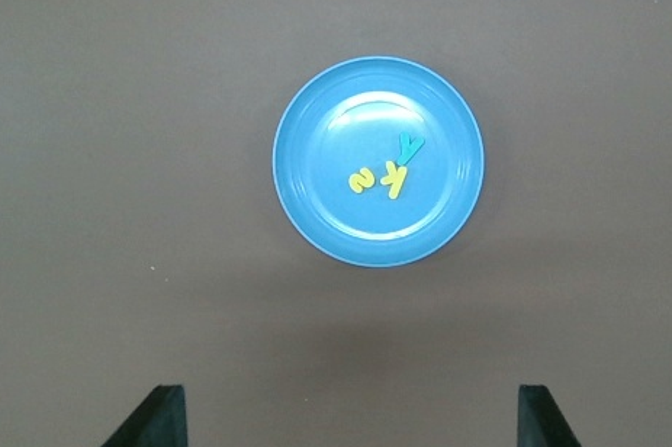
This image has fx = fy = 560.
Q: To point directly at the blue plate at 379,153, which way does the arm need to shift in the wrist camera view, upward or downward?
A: up
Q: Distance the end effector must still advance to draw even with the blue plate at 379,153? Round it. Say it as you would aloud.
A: fifteen inches
